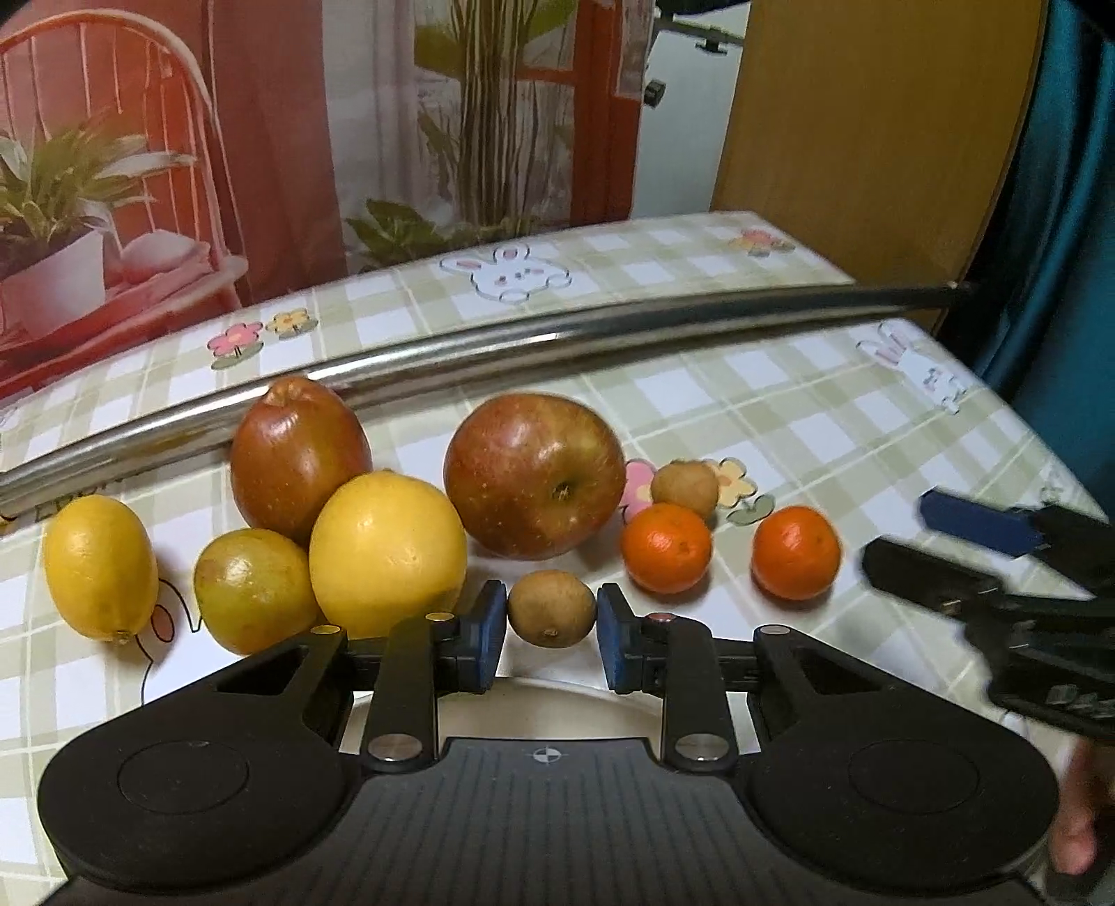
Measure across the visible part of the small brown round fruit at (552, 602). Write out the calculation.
Real span ≈ 2.2 cm
Edge pixels: (552, 569), (552, 648)
Span in the image = 648 - 569 = 79 px
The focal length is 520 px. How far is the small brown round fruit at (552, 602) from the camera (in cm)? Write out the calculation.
Distance from the camera = focal length * real span / span in the image = 520 * 2.2 / 79 = 14.5 cm
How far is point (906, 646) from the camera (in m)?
0.175
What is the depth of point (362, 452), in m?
0.188
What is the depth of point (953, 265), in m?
0.394
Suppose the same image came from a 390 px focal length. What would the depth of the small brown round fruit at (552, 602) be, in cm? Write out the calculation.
Distance from the camera = focal length * real span / span in the image = 390 * 2.2 / 79 = 10.9 cm
